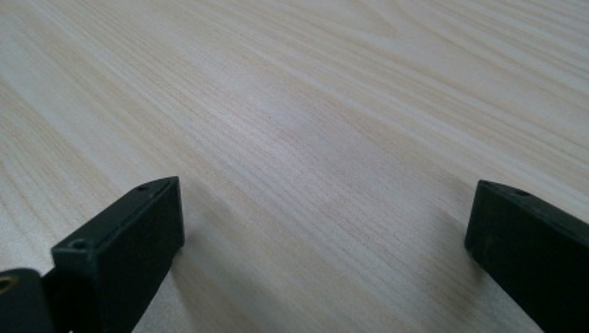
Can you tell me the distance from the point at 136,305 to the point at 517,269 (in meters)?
0.082

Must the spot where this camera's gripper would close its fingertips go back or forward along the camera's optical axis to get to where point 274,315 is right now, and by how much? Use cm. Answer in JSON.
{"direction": "back", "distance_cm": 2.4}

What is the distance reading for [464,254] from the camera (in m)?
0.096

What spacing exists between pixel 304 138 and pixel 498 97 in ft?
0.275

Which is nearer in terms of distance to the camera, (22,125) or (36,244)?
(36,244)

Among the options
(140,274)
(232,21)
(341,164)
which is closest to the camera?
(140,274)

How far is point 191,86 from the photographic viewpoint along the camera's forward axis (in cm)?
12.8

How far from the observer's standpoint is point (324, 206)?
0.341 feet

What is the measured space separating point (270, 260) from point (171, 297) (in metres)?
0.032

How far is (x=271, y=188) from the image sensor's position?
0.351ft

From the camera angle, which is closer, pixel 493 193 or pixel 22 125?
pixel 493 193

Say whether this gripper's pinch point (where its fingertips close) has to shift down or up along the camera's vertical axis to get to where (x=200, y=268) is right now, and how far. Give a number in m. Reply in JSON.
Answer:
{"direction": "down", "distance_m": 0.026}

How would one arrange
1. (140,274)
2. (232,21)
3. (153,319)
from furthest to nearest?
(232,21), (153,319), (140,274)

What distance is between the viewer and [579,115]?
0.398 feet

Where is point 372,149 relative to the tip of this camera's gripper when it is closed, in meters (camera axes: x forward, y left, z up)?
(0.002, -0.021, 0.013)

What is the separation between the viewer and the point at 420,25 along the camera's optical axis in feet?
0.480

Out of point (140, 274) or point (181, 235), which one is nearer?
point (140, 274)

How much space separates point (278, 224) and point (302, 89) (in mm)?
59

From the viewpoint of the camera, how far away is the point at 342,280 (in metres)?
0.093

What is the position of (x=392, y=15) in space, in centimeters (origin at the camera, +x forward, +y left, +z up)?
(15.0, -4.9, 7.5)

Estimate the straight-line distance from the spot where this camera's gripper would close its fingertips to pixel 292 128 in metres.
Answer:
0.024

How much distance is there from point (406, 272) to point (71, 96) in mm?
147

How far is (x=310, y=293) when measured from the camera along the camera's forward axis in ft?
0.299

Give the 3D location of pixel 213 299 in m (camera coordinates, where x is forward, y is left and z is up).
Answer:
(0.091, 0.024, -0.040)

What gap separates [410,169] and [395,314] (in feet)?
0.162

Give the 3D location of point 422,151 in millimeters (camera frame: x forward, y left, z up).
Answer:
(114, -49, 5)

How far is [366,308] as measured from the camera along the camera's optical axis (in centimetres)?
8.9
